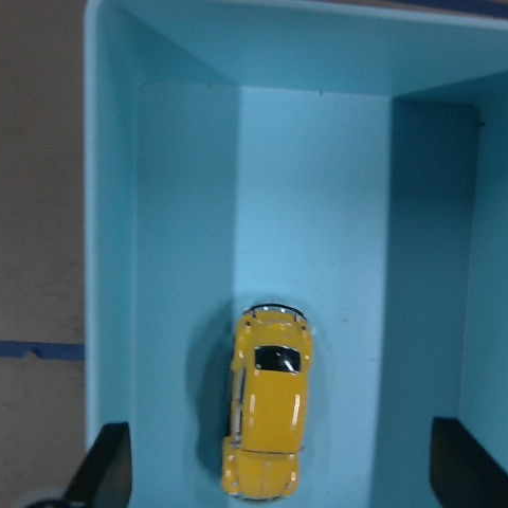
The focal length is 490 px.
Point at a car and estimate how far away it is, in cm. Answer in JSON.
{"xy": [269, 416], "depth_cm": 27.3}
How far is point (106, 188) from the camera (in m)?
0.217
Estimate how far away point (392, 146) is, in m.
0.311
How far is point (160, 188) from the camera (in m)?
0.293
